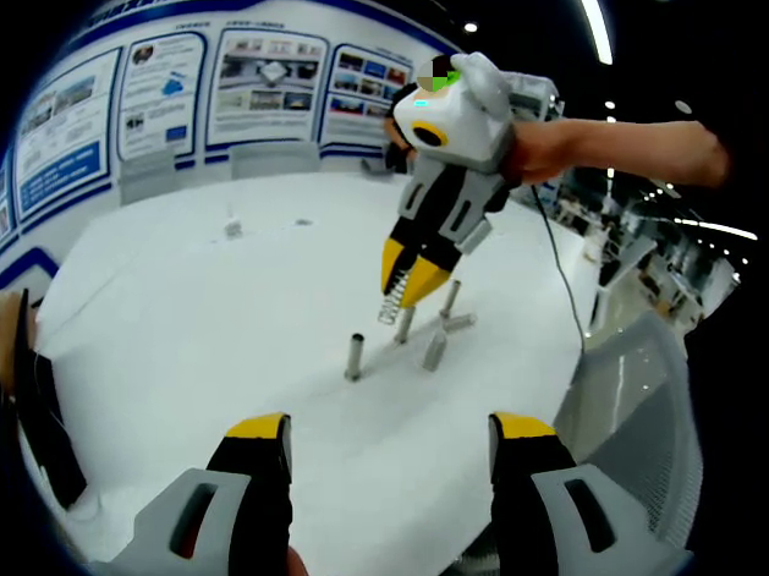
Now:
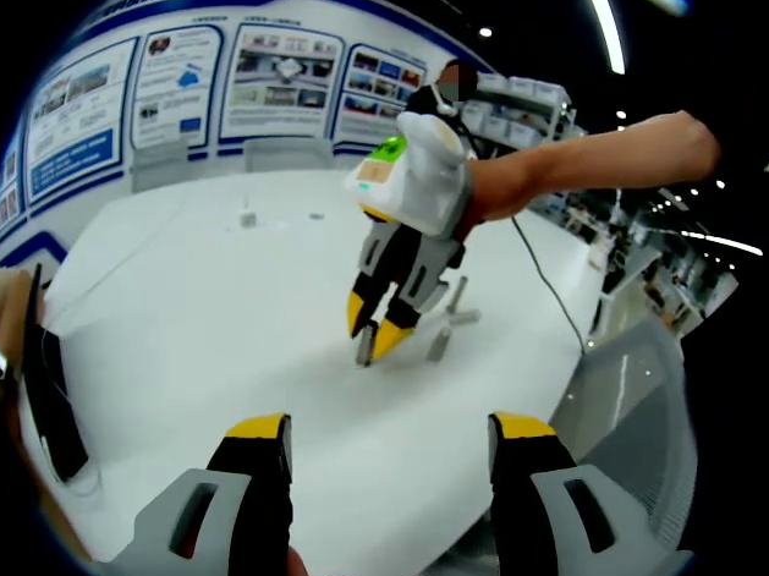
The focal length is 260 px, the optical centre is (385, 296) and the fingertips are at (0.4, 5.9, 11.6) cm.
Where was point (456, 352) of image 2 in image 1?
[453, 358]
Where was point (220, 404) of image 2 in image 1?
[217, 425]
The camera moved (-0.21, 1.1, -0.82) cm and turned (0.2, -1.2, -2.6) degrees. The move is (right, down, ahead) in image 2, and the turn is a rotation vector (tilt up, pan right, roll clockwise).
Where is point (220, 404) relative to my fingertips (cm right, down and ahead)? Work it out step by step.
In image 1: (217, 425)
Lens distortion: too large to triangulate
Depth by eye ≈ 19.2 cm
Right of the camera ≈ -15.5 cm
Down from the camera ≈ 10.1 cm
From the fingertips = (right, down, depth) - fingertips = (-15.5, 10.1, 19.2) - (0.4, 5.9, 11.6) = (-15.9, 4.2, 7.6) cm
Between the fingers? no
